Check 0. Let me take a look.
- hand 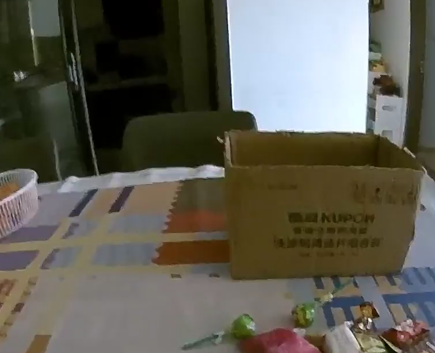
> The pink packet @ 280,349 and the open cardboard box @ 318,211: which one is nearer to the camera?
the pink packet
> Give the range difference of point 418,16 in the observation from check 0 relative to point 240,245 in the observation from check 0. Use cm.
approx. 255 cm
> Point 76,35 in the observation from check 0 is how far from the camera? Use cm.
approx. 159 cm
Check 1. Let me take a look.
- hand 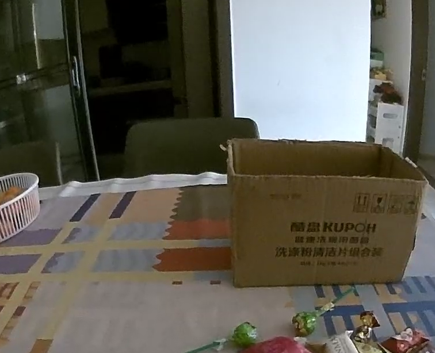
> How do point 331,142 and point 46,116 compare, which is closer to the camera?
point 331,142
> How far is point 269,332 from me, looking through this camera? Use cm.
approx. 35 cm
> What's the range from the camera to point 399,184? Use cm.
approx. 36 cm
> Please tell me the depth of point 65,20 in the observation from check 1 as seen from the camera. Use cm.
approx. 155 cm
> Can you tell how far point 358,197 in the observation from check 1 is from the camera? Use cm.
approx. 37 cm
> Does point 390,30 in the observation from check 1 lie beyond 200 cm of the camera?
yes
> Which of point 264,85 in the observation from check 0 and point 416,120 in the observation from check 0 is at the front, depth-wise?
point 264,85 in the observation from check 0
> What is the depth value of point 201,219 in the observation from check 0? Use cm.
approx. 60 cm
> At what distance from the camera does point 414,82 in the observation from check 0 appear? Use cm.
approx. 321 cm
